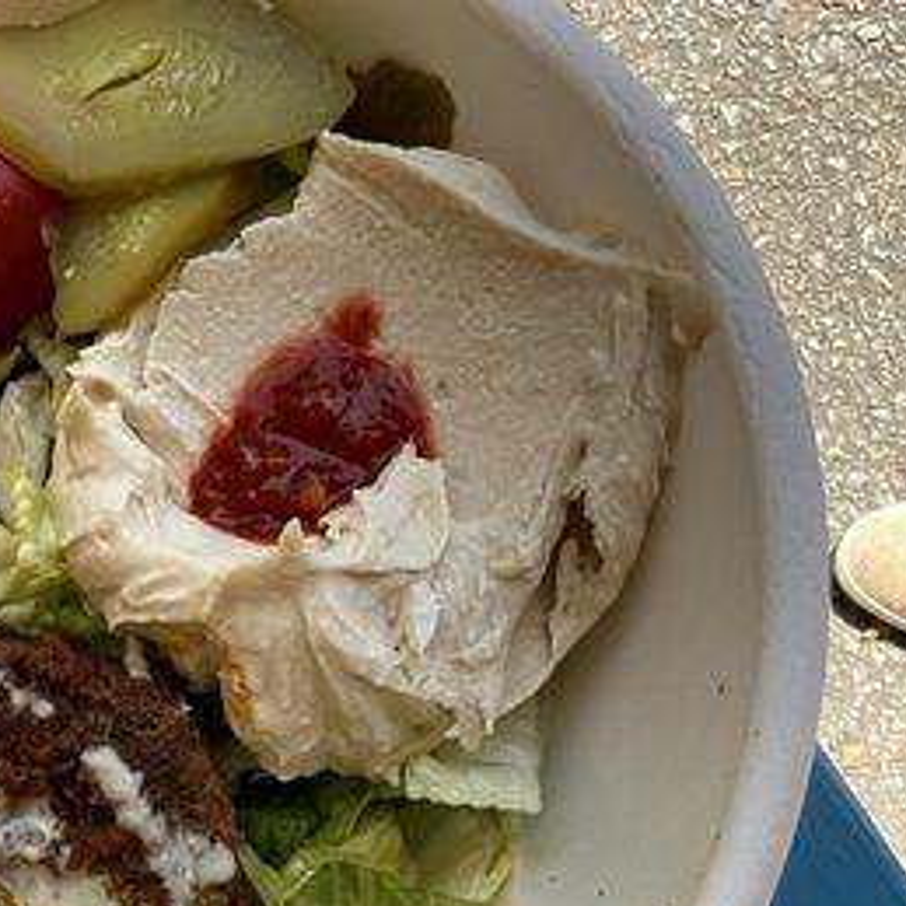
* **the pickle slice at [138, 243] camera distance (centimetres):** 35.0
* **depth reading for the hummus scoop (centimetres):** 33.9
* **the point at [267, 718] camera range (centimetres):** 34.0
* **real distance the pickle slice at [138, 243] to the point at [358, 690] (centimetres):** 6.0
